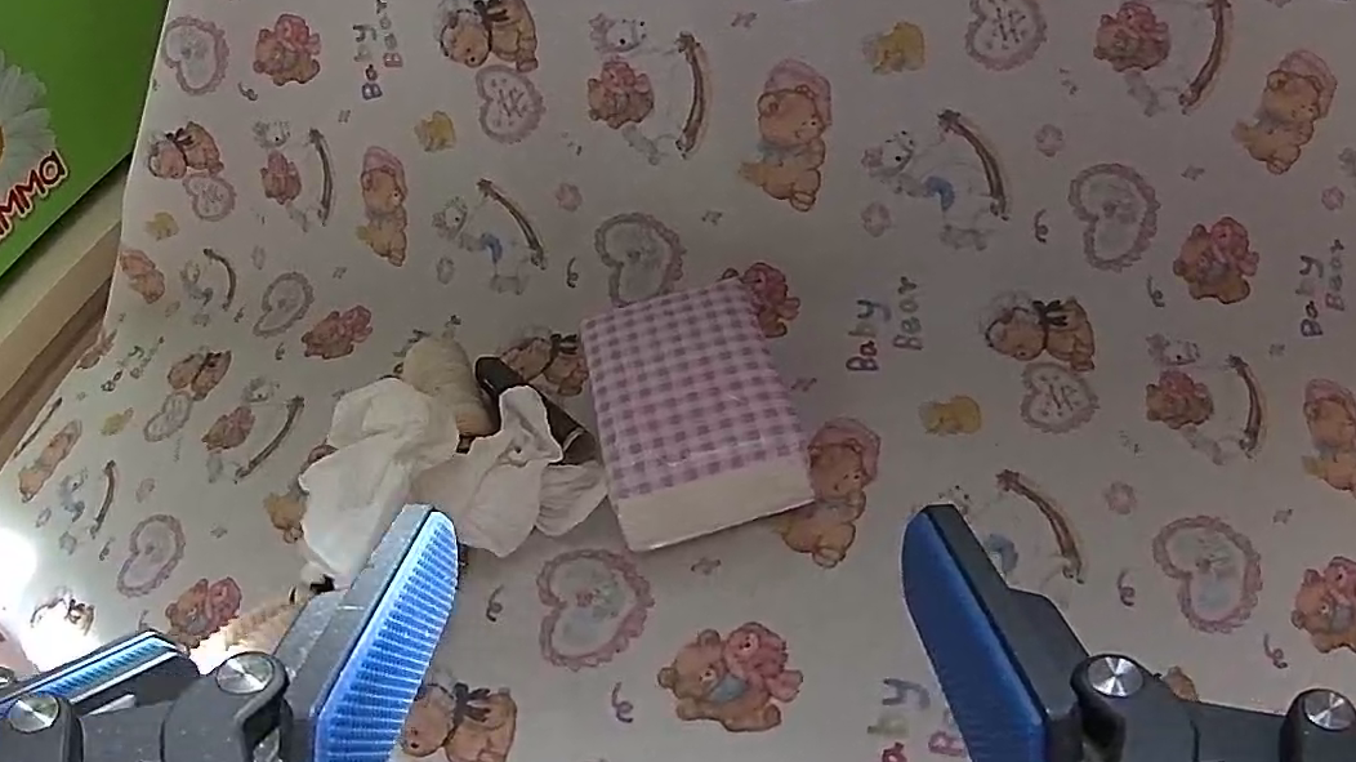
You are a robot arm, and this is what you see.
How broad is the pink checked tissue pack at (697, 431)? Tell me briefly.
I'd put it at 0.05 m.
